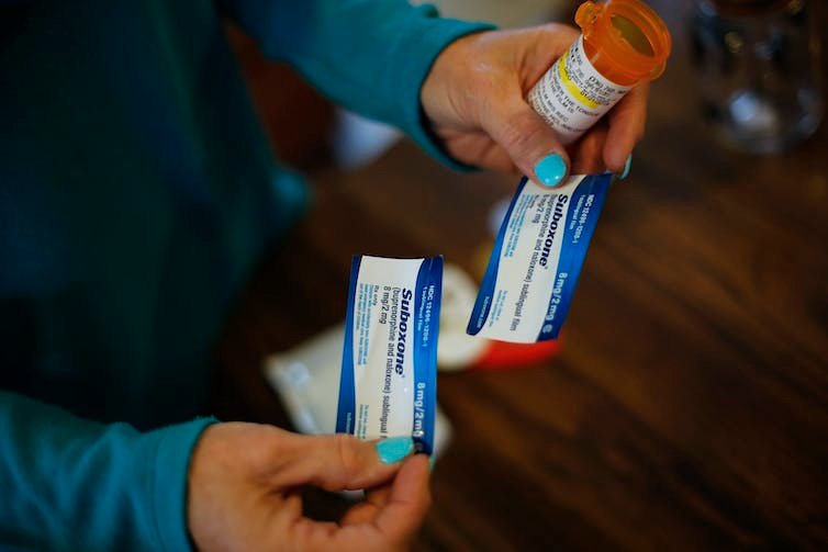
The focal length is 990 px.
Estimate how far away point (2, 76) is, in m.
0.464
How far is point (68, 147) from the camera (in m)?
0.500
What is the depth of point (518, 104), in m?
0.455
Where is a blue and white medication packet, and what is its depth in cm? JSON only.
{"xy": [391, 349], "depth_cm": 43.2}
